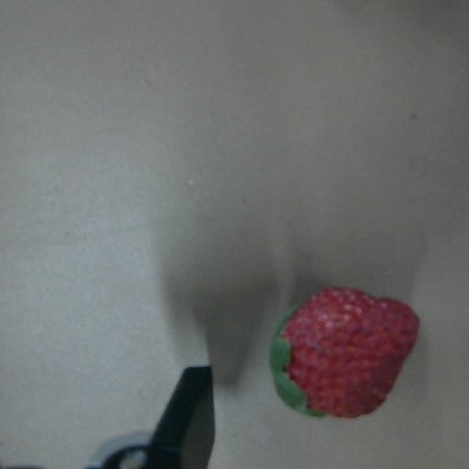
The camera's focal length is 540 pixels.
- What lateral offset separates the strawberry at pixel x=341, y=346 from the gripper's fingertips (millimeters)? Just the number. Positive means right.
= -3
- I want to know how far the strawberry at pixel x=341, y=346 is from the camera. Use millimeters. Just the number.
= 128
